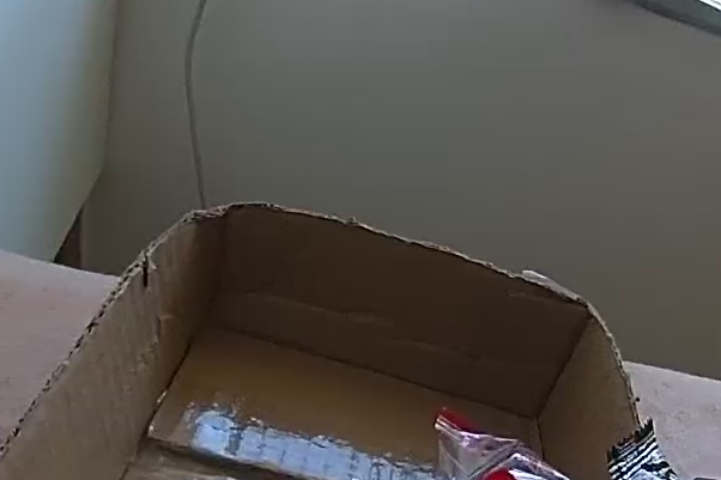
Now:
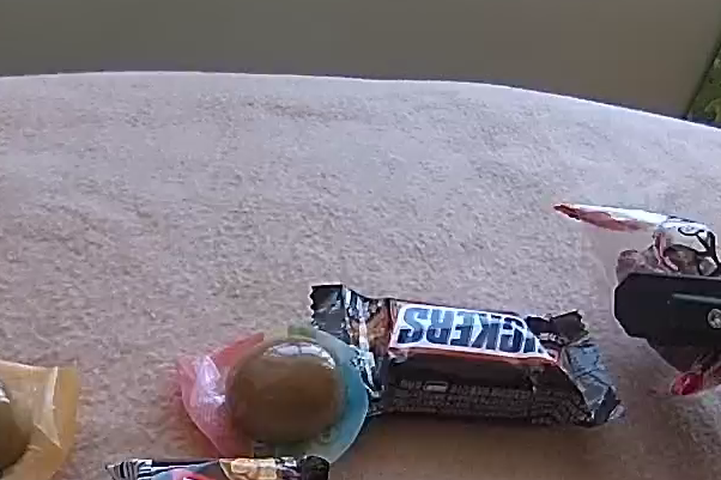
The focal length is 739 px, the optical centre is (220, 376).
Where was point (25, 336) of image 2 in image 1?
out of view
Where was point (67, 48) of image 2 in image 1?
hidden
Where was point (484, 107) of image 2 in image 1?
out of view
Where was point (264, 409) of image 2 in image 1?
out of view
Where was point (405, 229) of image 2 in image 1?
out of view
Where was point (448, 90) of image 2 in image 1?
out of view
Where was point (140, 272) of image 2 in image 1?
out of view
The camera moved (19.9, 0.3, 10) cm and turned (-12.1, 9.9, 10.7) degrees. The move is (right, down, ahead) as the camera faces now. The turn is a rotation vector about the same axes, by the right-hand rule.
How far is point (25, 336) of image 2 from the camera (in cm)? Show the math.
In image 1: out of view, so can't triangulate
Depth ~ 18.4 cm
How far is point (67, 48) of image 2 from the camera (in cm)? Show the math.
In image 1: hidden, so can't triangulate
Depth ~ 64.3 cm
